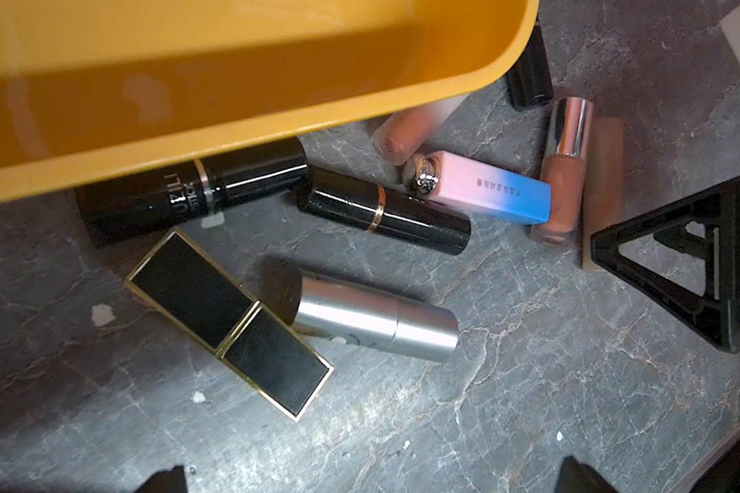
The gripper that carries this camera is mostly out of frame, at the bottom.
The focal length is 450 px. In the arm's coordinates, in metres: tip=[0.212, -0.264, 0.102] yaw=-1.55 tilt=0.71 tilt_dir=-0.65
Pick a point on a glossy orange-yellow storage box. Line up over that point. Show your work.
Glossy orange-yellow storage box: pixel (26, 18)
Spot straight below the gripper: (278, 403)
Error right in the image ≈ -0.079 m
Error up in the image ≈ 0.121 m
Image right, in the arm's axes = (cos(yaw), sin(yaw)) = (cos(-1.55), sin(-1.55)) = (0.021, -1.000)
Image up, in the arm's axes = (-sin(yaw), cos(yaw)) = (1.000, 0.021)
Move = error right × image right + error up × image up = -0.079 × (0.021, -1.000) + 0.121 × (1.000, 0.021) = (0.119, 0.082) m
Goal = tip + move = (0.212, -0.264) + (0.119, 0.082) = (0.331, -0.182) m
Distance to move = √(0.119² + 0.082²) = 0.145 m
Lined up before the move (within 0.02 m)? 0.145 ≥ 0.02, so no
